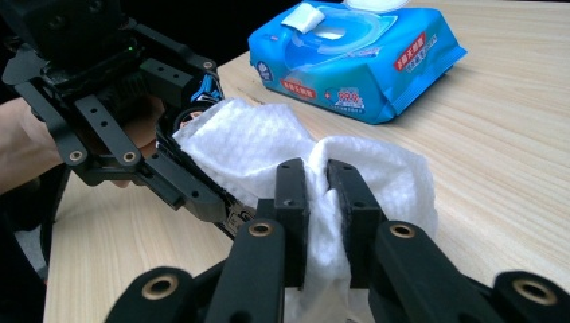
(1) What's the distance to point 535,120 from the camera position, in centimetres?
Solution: Roughly 22.3 cm from the viewpoint.
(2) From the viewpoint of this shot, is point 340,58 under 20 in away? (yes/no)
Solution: yes
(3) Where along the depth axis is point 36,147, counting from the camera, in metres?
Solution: The camera is 0.213 m from point 36,147.
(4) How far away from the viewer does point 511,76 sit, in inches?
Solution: That's 10.6 in.
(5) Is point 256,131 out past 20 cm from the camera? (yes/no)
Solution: no
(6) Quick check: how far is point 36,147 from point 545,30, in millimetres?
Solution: Straight line: 481 mm.
